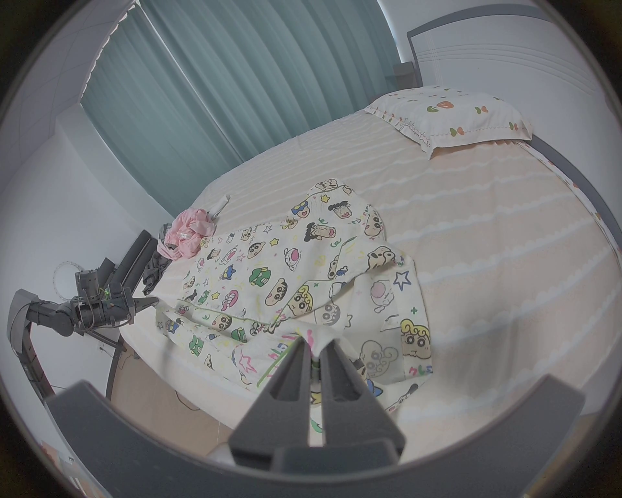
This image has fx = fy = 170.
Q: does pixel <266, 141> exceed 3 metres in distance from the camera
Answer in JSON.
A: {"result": false}
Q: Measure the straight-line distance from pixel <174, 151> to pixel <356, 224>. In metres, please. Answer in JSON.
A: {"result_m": 2.192}
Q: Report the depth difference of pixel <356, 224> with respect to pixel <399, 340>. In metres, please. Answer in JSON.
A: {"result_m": 0.126}
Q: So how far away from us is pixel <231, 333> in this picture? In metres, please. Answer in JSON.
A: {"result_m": 0.261}
